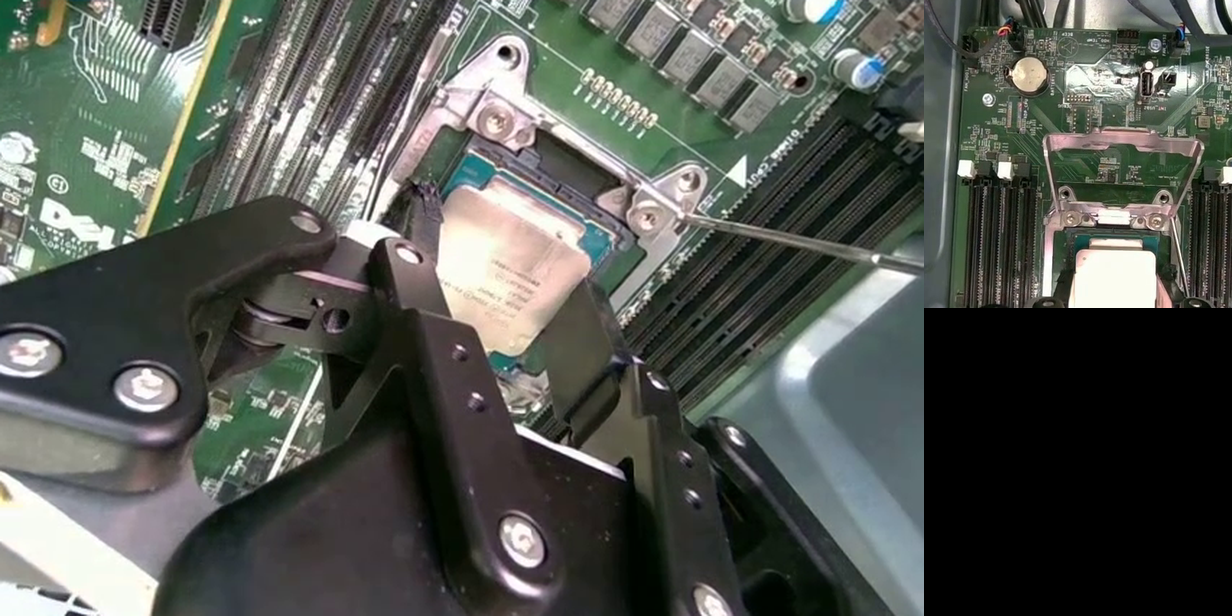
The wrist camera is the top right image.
Q1. For this image, determine the depth of the cpu at <1110, 284>. Use centimeters. Digits only.
A1. 15.0

Q2. Need depth of the surface at <1030, 51> from the camera. Use centimeters. Digits only.
A2. 17.3

Q3. how far is it the cpu at <1110, 284> to the surface at <1070, 268>
Use centimeters. Digits only.
A3. 2.4

Q4. What is the distance between the surface at <1030, 51> and the surface at <1116, 229>, measured point to point? Use centimeters. Digits only.
A4. 11.4

Q5. From the camera, how far is the surface at <995, 27>? Use centimeters. Digits only.
A5. 17.5

Q6. Judging from the image, how far is the surface at <995, 27> from the surface at <1102, 148>? Use centimeters. Digits only.
A6. 9.6

